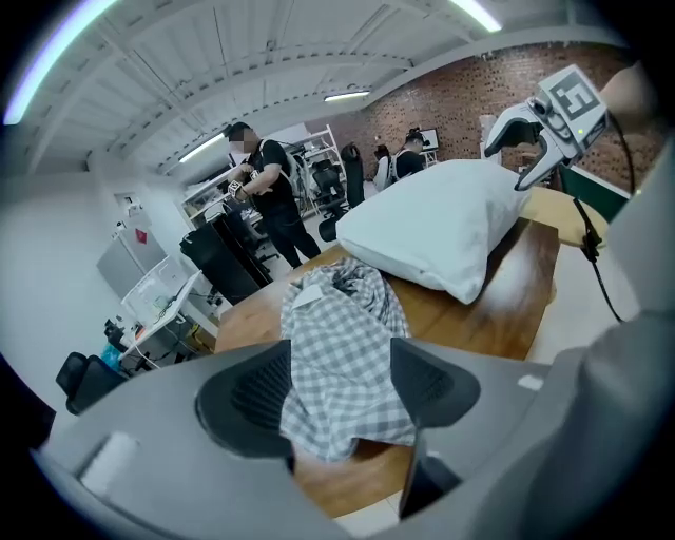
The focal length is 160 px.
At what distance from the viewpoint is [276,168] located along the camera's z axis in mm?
995

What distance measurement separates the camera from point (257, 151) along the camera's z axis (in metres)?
0.991

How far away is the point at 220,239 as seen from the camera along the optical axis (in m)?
1.162

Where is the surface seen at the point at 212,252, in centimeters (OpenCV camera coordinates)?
(-114.2, -10.0, 115.0)

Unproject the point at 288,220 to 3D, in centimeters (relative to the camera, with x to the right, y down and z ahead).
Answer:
(-47.1, -35.8, 126.2)

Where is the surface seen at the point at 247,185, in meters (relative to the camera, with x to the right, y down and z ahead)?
(-0.689, -0.556, 0.960)

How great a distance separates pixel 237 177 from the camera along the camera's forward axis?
1.026m

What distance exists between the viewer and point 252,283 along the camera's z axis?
1.400m

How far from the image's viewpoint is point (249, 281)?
1380 mm

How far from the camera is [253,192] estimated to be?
39.32 inches

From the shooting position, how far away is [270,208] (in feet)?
3.902

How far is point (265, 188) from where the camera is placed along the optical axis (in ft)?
3.361
